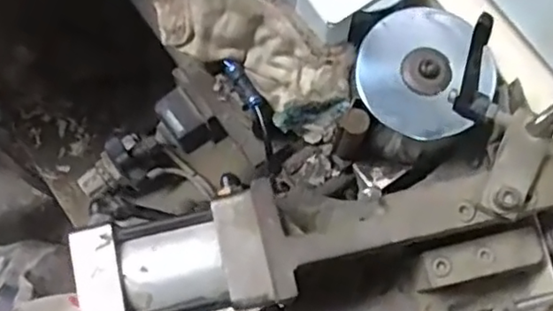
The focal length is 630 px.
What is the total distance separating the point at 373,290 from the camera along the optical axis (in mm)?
461

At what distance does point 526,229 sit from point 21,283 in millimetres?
950

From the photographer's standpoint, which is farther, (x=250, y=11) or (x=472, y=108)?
(x=250, y=11)

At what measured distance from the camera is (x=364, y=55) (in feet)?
1.47

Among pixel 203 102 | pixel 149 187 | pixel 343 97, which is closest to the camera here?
pixel 343 97

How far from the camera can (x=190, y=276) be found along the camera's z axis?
0.41 metres

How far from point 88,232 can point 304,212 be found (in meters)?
0.16

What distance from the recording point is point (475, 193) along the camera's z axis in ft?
1.25

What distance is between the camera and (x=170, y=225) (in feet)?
1.36

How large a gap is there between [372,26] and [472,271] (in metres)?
0.18

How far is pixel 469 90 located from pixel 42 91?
2.106ft

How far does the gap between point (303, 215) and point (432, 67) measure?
0.471ft

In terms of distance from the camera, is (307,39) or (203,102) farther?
(203,102)

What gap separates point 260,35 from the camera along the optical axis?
0.50 m

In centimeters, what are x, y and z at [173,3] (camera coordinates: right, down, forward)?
(-8.4, -12.6, 52.2)

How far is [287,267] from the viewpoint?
1.216 feet

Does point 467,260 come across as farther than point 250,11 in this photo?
No

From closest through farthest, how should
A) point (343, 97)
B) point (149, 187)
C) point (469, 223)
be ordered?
point (469, 223), point (343, 97), point (149, 187)

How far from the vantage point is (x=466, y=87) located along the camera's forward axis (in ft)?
1.23

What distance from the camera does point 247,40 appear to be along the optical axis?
1.652 ft

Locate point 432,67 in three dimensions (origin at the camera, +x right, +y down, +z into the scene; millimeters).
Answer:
(107, -61, 432)

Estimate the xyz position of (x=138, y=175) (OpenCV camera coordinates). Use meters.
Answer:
(-0.138, 0.020, 0.629)

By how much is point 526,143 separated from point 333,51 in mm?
165
